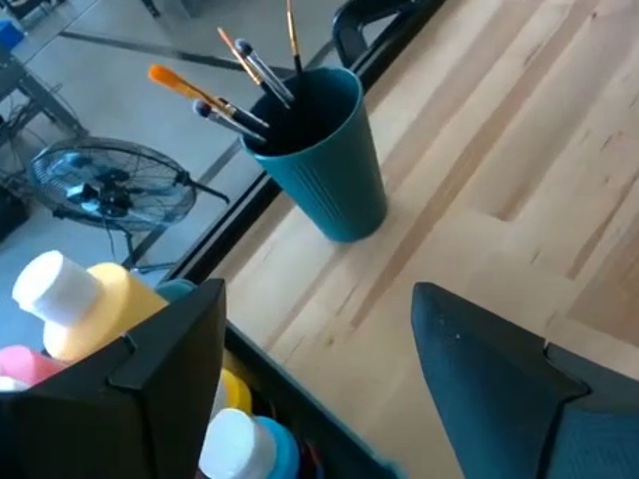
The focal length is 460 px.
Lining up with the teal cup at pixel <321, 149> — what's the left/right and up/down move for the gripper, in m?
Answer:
Needs 0.013 meters right and 0.011 meters up to point at the teal cup at pixel <321, 149>.
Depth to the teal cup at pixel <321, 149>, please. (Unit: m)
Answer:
Around 0.255 meters.
